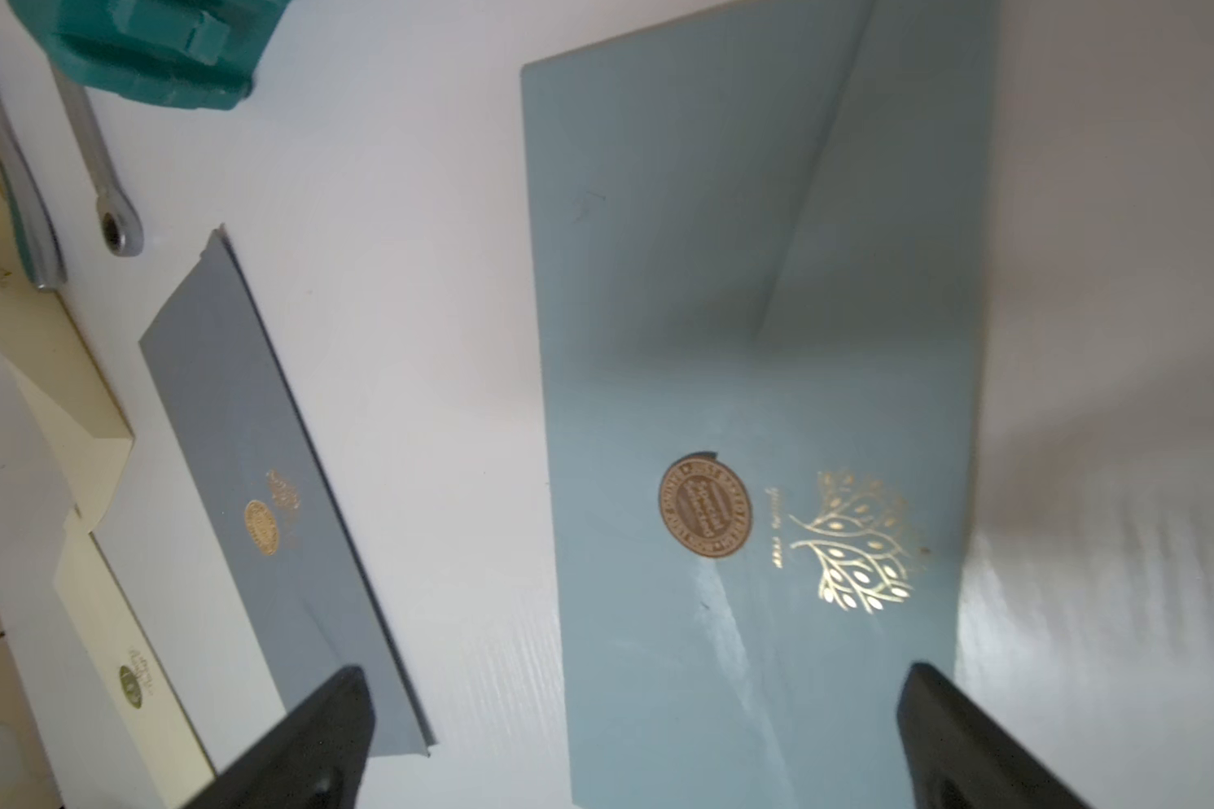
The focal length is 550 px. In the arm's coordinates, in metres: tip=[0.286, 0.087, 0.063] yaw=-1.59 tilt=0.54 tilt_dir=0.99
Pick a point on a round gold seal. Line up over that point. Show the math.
Round gold seal: pixel (705, 506)
Spot straight below the gripper: (731, 556)
Error right in the picture ≈ -0.008 m
Error up in the picture ≈ 0.012 m
Picture right, in the arm's axes = (cos(yaw), sin(yaw)) = (cos(-1.59), sin(-1.59)) = (-0.019, -1.000)
Picture up, in the arm's axes = (-sin(yaw), cos(yaw)) = (1.000, -0.019)
Move = error right × picture right + error up × picture up = -0.008 × (-0.019, -1.000) + 0.012 × (1.000, -0.019) = (0.012, 0.008) m
New position = tip + move = (0.286, 0.087) + (0.012, 0.008) = (0.298, 0.095) m
Length of the move = √(0.012² + 0.008²) = 0.014 m
Already lined up (within 0.02 m)? 0.014 < 0.02, so yes
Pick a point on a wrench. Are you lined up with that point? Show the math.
Wrench: pixel (119, 218)
Spot straight below the gripper: (731, 556)
Error right in the picture ≈ -0.301 m
Error up in the picture ≈ 0.093 m
Picture right, in the arm's axes = (cos(yaw), sin(yaw)) = (cos(-1.59), sin(-1.59)) = (-0.019, -1.000)
Picture up, in the arm's axes = (-sin(yaw), cos(yaw)) = (1.000, -0.019)
Move = error right × picture right + error up × picture up = -0.301 × (-0.019, -1.000) + 0.093 × (1.000, -0.019) = (0.099, 0.299) m
New position = tip + move = (0.286, 0.087) + (0.099, 0.299) = (0.385, 0.386) m
Length of the move = √(0.099² + 0.299²) = 0.315 m
Lined up (within 0.02 m)? 0.315 ≥ 0.02, so no
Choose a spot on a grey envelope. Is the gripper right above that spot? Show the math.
Grey envelope: pixel (211, 360)
Spot straight below the gripper: (731, 556)
Error right in the picture ≈ -0.251 m
Error up in the picture ≈ 0.032 m
Picture right, in the arm's axes = (cos(yaw), sin(yaw)) = (cos(-1.59), sin(-1.59)) = (-0.019, -1.000)
Picture up, in the arm's axes = (-sin(yaw), cos(yaw)) = (1.000, -0.019)
Move = error right × picture right + error up × picture up = -0.251 × (-0.019, -1.000) + 0.032 × (1.000, -0.019) = (0.037, 0.250) m
New position = tip + move = (0.286, 0.087) + (0.037, 0.250) = (0.323, 0.337) m
Length of the move = √(0.037² + 0.250²) = 0.253 m
Lined up (within 0.02 m)? 0.253 ≥ 0.02, so no
